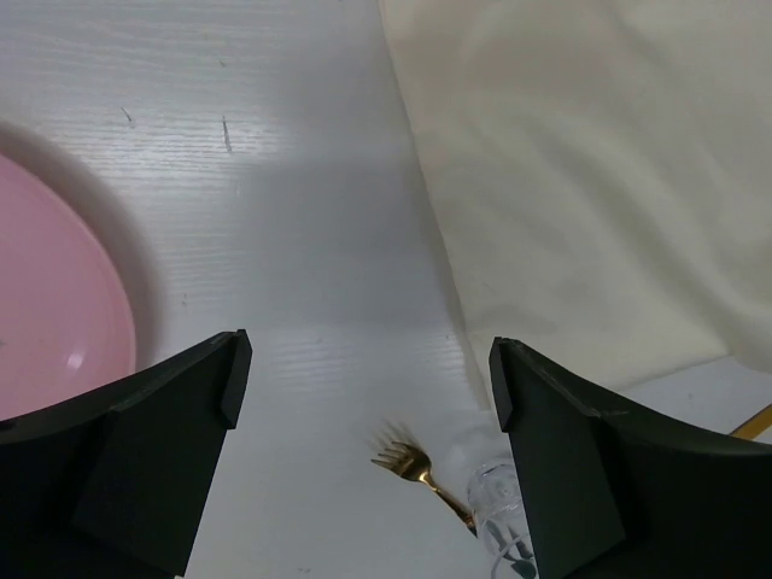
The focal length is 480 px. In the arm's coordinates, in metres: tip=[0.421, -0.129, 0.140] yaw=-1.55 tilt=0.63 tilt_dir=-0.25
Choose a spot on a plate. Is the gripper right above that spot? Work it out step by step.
Plate: at (54, 303)
Where the gripper would land: (335, 265)
Error right in the picture ≈ -0.147 m
Error up in the picture ≈ -0.016 m
Picture right, in the arm's axes = (cos(yaw), sin(yaw)) = (cos(-1.55), sin(-1.55)) = (0.021, -1.000)
Picture up, in the arm's axes = (-sin(yaw), cos(yaw)) = (1.000, 0.021)
Move = error right * picture right + error up * picture up = -0.147 * (0.021, -1.000) + (-0.016) * (1.000, 0.021) = (-0.019, 0.147) m
Goal = tip + move = (0.421, -0.129) + (-0.019, 0.147) = (0.402, 0.018) m
Length of the move = sqrt((-0.019)^2 + 0.147^2) = 0.148 m
Lined up (within 0.02 m)? 0.148 >= 0.02, so no
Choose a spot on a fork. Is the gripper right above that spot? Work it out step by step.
Fork: at (416, 463)
Where the gripper would land: (335, 265)
Error right in the picture ≈ 0.051 m
Error up in the picture ≈ -0.140 m
Picture right, in the arm's axes = (cos(yaw), sin(yaw)) = (cos(-1.55), sin(-1.55)) = (0.021, -1.000)
Picture up, in the arm's axes = (-sin(yaw), cos(yaw)) = (1.000, 0.021)
Move = error right * picture right + error up * picture up = 0.051 * (0.021, -1.000) + (-0.140) * (1.000, 0.021) = (-0.139, -0.054) m
Goal = tip + move = (0.421, -0.129) + (-0.139, -0.054) = (0.282, -0.183) m
Length of the move = sqrt((-0.139)^2 + (-0.054)^2) = 0.149 m
Lined up (within 0.02 m)? 0.149 >= 0.02, so no
